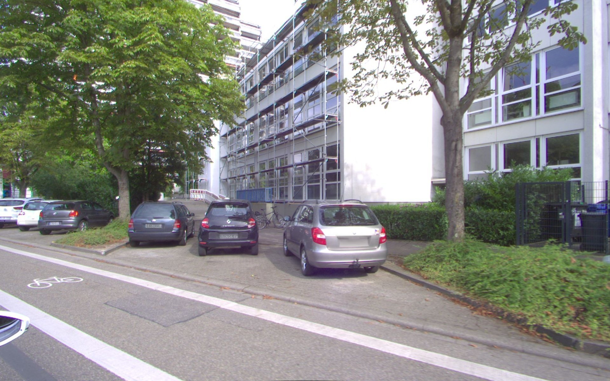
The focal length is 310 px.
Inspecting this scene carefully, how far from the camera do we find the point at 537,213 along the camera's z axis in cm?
1058

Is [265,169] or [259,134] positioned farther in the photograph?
[265,169]

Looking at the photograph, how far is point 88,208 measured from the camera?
14359 mm

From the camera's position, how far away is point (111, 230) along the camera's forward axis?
11.7 metres

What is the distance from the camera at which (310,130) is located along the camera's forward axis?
1853 centimetres

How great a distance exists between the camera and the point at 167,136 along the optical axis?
62.8 feet

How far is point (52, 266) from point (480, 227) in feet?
38.3

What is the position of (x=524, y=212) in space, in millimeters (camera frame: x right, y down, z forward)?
(6494, 460, 9258)

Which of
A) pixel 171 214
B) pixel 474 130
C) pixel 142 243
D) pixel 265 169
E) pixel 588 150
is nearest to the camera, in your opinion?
pixel 171 214

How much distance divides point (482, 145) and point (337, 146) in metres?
7.85

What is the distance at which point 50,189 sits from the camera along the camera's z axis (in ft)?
86.8

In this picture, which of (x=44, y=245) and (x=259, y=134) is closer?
(x=44, y=245)

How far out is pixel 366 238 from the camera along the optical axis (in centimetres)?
587

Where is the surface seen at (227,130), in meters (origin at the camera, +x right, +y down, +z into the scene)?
(-7.71, -6.20, 30.70)

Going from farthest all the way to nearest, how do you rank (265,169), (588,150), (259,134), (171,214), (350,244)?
1. (265,169)
2. (259,134)
3. (588,150)
4. (171,214)
5. (350,244)

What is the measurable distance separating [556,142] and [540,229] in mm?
8007

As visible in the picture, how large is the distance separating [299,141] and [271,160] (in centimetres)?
423

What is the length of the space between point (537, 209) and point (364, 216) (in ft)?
25.5

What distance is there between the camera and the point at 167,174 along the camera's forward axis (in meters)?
20.5

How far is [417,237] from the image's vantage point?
1100 centimetres

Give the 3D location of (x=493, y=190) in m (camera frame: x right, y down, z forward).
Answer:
(6.17, -0.17, 10.20)

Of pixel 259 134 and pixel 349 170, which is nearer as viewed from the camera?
pixel 349 170

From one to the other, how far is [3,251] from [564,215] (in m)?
16.3
